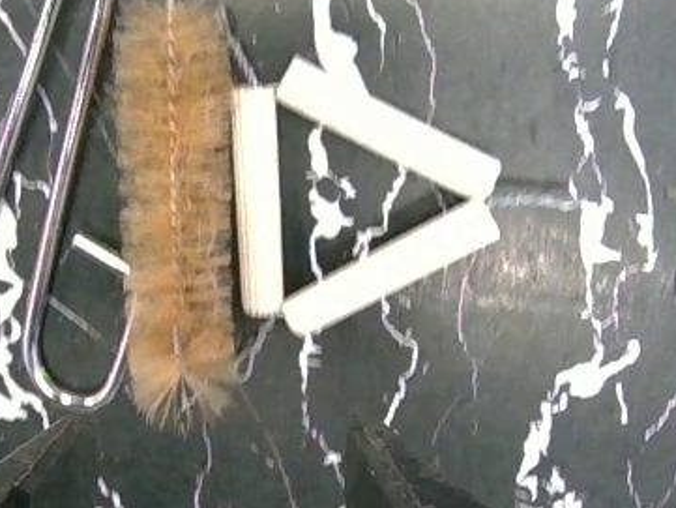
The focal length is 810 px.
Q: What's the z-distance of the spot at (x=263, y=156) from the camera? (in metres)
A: Looks like 0.191 metres.
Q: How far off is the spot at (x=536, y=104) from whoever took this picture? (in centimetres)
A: Somewhere near 20.0 centimetres.
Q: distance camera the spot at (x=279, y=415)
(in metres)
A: Maybe 0.221 metres.
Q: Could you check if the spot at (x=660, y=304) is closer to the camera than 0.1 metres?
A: No.
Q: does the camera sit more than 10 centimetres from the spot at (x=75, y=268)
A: Yes.
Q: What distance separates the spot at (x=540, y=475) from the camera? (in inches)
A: The depth is 9.0 inches.
